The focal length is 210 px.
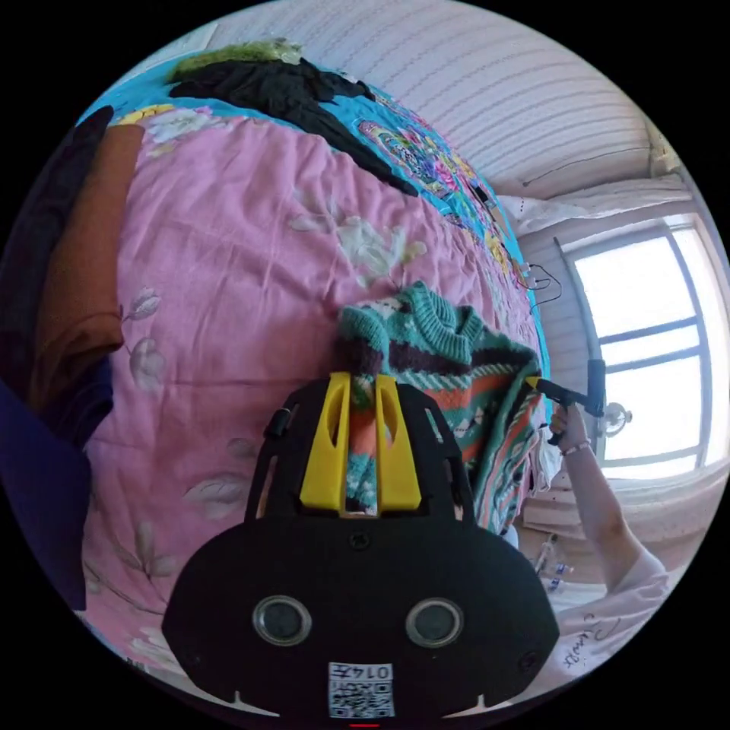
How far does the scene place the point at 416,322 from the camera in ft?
0.803

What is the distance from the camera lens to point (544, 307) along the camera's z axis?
4.436 ft

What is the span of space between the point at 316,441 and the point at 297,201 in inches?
10.02

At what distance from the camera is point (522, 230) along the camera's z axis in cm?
130.6

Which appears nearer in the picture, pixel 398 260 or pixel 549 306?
pixel 398 260

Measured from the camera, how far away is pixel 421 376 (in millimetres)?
249

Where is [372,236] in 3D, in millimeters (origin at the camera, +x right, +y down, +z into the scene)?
(5, -182, 254)

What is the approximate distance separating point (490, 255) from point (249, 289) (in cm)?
73.5

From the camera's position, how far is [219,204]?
0.137m

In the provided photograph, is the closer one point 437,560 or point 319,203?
point 437,560

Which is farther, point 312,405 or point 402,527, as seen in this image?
point 312,405

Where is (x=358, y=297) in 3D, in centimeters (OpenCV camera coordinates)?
(-1.1, -8.4, 23.1)

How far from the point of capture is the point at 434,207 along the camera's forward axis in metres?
0.400

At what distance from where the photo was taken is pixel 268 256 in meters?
0.169

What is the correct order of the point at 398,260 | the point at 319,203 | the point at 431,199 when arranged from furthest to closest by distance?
the point at 431,199, the point at 398,260, the point at 319,203

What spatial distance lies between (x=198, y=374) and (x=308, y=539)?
14.8cm

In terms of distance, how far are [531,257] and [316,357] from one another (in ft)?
6.977

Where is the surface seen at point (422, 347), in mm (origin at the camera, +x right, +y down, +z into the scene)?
(64, -31, 248)

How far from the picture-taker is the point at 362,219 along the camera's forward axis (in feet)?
0.814

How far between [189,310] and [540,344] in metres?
1.298

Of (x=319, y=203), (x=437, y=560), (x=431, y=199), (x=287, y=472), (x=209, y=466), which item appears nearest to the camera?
(x=437, y=560)

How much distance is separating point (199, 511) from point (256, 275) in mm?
202

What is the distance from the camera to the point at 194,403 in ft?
0.417
